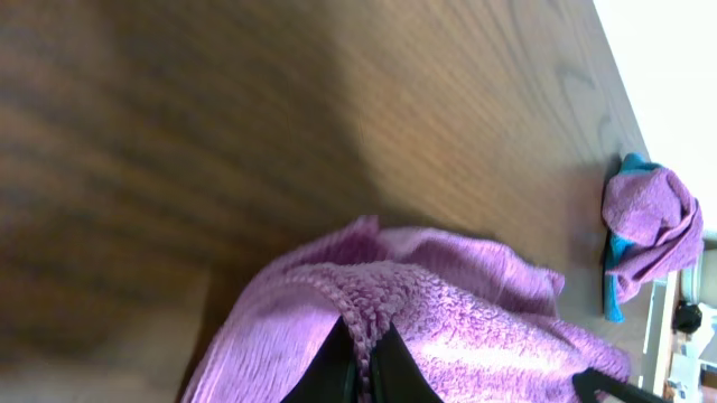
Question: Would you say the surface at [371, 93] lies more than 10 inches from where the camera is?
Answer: nope

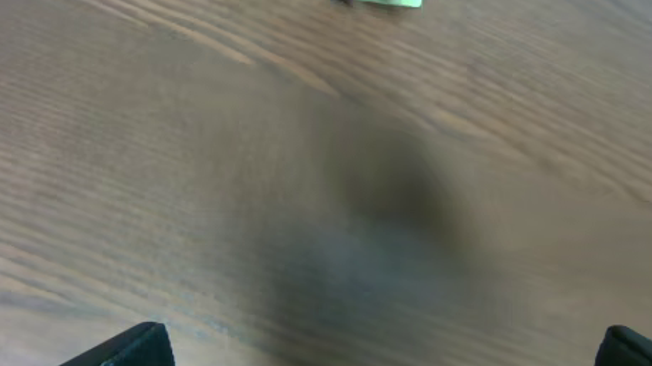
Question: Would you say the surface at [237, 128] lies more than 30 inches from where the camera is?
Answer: nope

